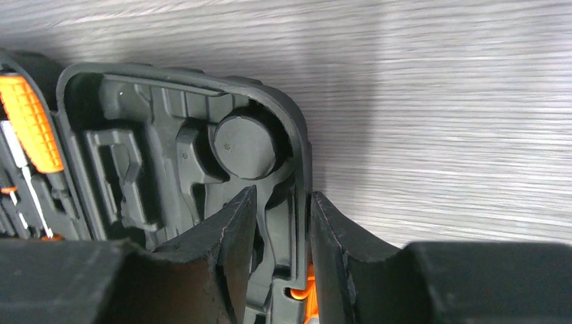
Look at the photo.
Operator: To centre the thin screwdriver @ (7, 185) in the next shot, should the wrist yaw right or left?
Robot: left
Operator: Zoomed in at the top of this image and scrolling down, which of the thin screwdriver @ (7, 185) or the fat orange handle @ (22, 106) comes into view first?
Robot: the fat orange handle
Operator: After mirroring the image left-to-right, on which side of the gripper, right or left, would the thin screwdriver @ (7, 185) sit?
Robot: right
